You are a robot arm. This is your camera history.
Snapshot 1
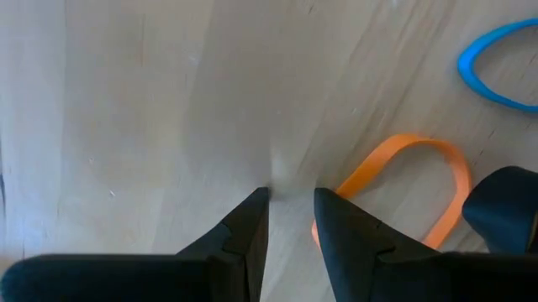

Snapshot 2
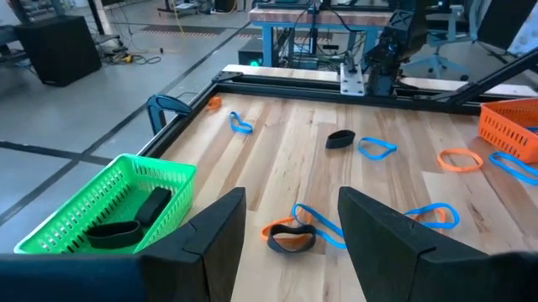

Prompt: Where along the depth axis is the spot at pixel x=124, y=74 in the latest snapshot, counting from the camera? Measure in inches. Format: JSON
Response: {"result_in": 122.5}

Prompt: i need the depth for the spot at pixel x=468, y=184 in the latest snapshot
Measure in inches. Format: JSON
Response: {"result_in": 15.2}

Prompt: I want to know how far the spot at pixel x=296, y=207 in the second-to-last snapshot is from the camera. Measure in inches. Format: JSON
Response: {"result_in": 4.3}

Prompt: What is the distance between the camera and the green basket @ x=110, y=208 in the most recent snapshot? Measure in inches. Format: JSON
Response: {"result_in": 13.3}

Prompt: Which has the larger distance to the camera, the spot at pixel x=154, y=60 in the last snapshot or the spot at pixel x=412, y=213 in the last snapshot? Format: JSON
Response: {"result": "spot at pixel x=154, y=60 in the last snapshot"}

